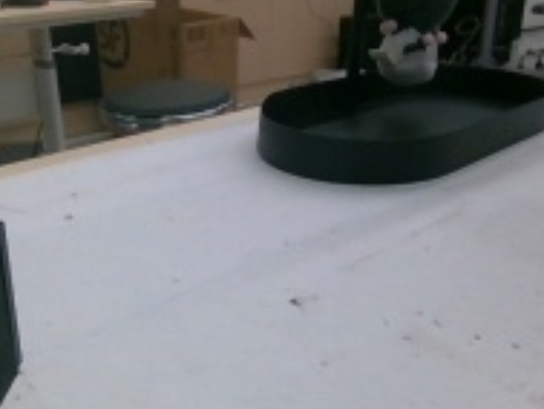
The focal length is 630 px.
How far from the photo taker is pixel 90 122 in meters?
2.631

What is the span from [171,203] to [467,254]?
17.0 centimetres

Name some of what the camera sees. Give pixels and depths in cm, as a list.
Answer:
- black oval tray (361, 154): 39.3 cm
- small dark plush keychain (415, 7): 49.6 cm

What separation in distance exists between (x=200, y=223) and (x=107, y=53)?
2348mm

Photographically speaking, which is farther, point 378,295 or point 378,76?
point 378,76

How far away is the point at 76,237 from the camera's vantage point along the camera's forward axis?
1.074ft

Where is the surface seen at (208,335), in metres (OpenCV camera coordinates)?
(-0.025, 0.052, 0.247)

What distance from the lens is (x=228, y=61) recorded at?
7.841ft

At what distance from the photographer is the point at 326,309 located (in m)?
0.265

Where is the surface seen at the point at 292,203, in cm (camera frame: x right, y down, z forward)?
(1.1, -0.1, 37.3)

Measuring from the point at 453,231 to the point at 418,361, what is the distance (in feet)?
0.398

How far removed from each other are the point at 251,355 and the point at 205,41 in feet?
7.136

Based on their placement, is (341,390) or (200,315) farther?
(200,315)

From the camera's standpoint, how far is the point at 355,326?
25.3cm

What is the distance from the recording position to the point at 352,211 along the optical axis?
0.361m

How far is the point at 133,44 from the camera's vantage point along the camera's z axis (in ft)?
7.862

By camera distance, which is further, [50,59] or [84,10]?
[50,59]

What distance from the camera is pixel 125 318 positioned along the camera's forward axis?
0.258 metres
